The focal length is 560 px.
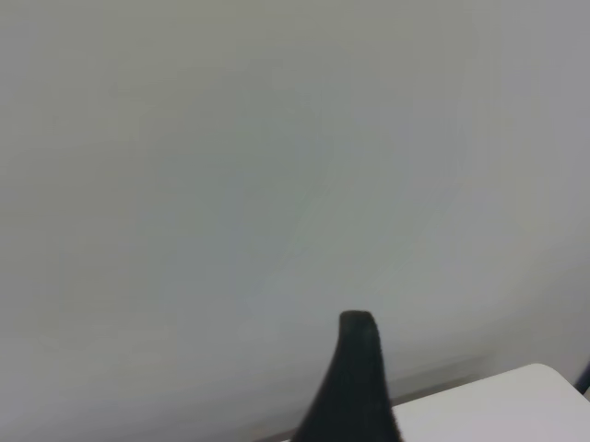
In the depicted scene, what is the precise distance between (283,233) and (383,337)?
0.23 m

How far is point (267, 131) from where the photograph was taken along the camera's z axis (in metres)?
0.43

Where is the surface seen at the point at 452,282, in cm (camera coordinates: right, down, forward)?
(17.2, 6.2, 64.5)

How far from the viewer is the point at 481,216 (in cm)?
59.4

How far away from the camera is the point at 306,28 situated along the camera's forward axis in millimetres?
391

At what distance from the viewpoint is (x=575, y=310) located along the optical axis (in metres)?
0.80

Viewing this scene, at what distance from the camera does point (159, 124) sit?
1.277ft

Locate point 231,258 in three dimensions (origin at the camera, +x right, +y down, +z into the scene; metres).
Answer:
(-0.060, 0.026, 0.490)

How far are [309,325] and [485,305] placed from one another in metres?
0.24

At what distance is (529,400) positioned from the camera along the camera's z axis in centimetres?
74.5

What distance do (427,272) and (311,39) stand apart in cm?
31.2

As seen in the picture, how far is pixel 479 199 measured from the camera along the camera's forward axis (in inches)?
22.69

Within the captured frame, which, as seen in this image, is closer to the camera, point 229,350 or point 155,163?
point 155,163

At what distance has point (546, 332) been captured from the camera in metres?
0.81

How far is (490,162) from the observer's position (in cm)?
54.9

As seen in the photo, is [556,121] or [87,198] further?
[556,121]

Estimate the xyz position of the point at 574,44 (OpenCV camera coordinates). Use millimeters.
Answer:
(240, -161, 500)

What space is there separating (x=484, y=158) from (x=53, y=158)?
378 millimetres

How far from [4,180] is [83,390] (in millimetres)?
230

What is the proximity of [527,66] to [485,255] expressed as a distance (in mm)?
224

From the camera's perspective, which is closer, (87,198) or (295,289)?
(87,198)
